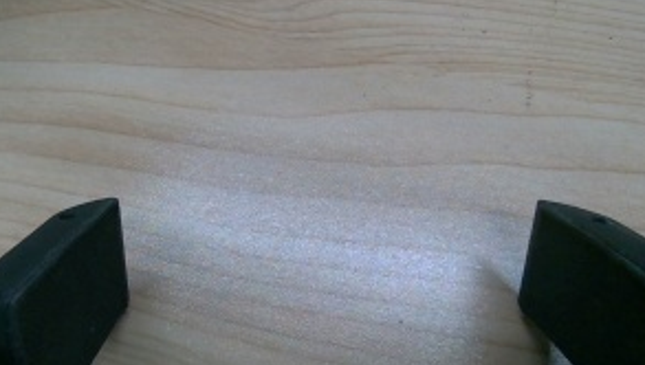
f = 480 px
**Tell me if the point at (x=216, y=86) is beyond 50 mm from the camera.**
yes

**Tell me if the point at (x=313, y=23) is beyond 45 mm from the camera.**
yes

**Tell me if the point at (x=27, y=269) is beyond 100 mm from the camera.**
no

**Tell me if the point at (x=542, y=20) is beyond 70 mm from the camera.**
yes

